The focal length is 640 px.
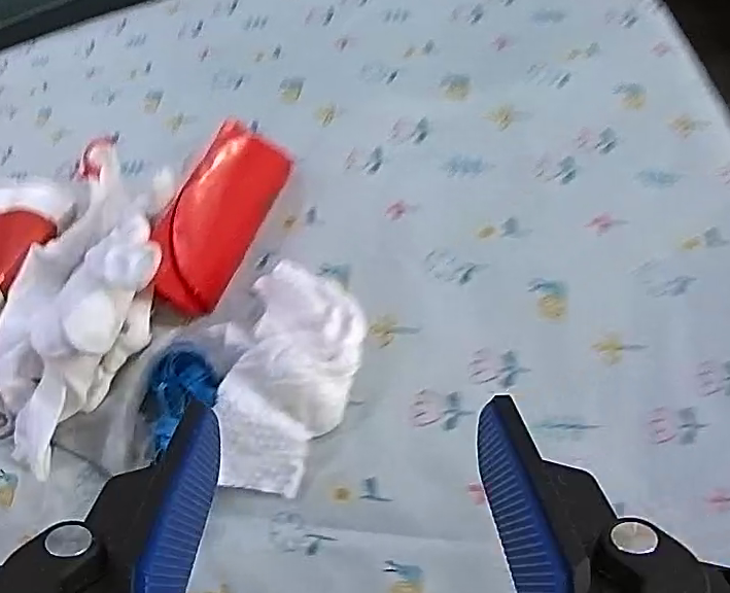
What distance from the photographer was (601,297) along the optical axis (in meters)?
0.268

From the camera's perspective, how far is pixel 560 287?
0.275 m

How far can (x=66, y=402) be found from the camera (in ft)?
0.852

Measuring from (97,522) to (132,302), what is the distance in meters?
0.203

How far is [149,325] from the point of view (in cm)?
29.0

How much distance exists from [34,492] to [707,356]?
313 mm

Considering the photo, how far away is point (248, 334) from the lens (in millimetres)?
279

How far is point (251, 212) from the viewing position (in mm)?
312

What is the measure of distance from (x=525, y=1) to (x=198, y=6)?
24.2 centimetres

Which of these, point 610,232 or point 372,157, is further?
point 372,157

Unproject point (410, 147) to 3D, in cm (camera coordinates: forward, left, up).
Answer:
(32.8, -2.4, 7.7)

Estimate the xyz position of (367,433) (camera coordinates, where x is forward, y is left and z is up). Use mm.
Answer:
(259, -1, -57)

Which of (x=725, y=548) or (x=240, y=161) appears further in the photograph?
(x=240, y=161)

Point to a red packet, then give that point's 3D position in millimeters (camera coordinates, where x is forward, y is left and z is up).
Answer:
[221, 215], at (298, 68, 38)

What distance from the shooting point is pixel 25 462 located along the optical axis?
0.278 m

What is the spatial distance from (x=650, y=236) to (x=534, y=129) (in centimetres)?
8.6

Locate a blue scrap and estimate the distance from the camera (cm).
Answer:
[180, 377], 26.9 cm

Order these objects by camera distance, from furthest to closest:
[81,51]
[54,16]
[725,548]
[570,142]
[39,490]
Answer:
[54,16]
[81,51]
[570,142]
[39,490]
[725,548]

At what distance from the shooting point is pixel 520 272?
0.282 meters
